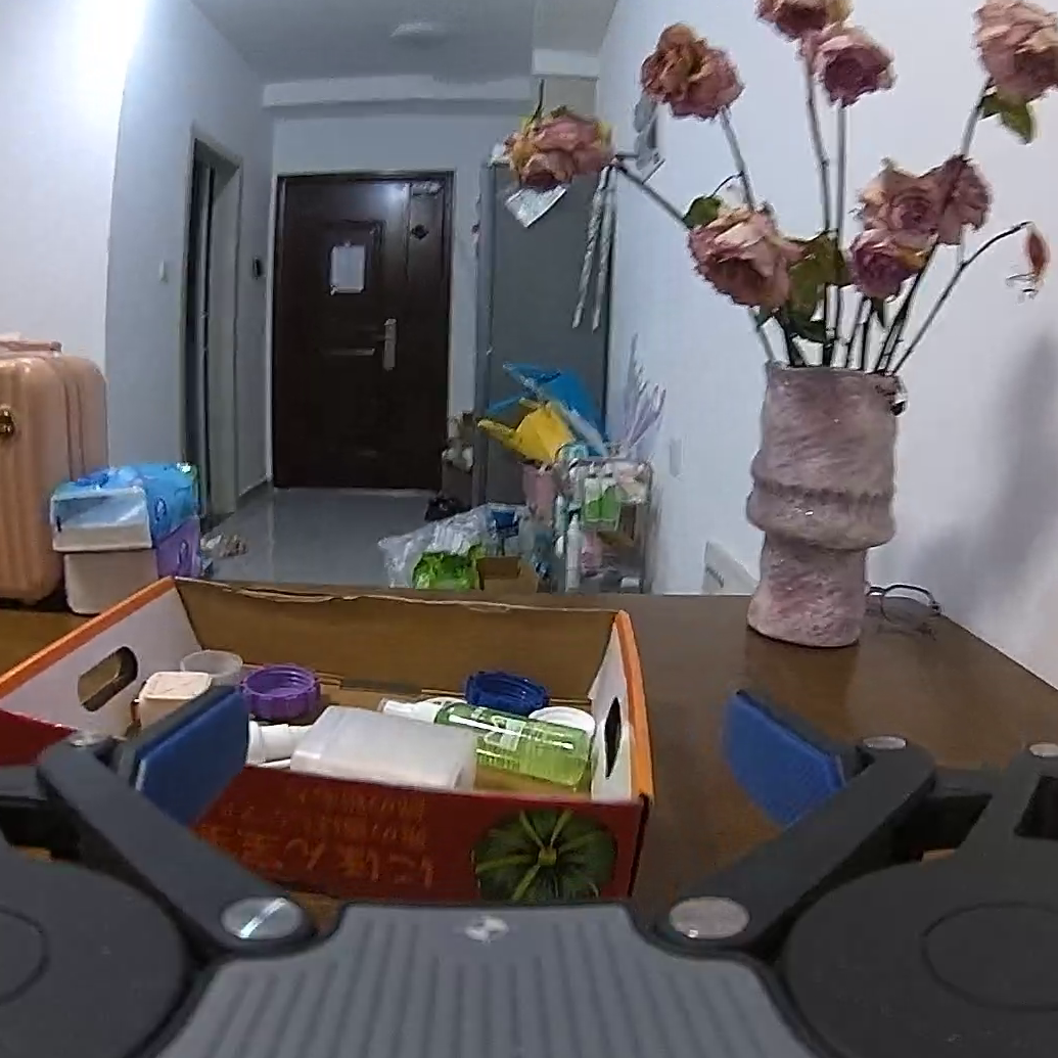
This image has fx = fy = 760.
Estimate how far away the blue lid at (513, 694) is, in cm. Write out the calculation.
Actual size ≈ 5.8 cm
Edges: (463, 683), (550, 703)
Size in pixels = √((550 - 463)² + (703 - 683)²) = 89 px
Depth = focal length × actual size / size in pixels = 760 × 5.8 / 89 = 49.5 cm
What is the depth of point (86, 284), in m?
2.549
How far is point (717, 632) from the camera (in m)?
0.655
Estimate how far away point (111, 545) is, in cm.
60.4
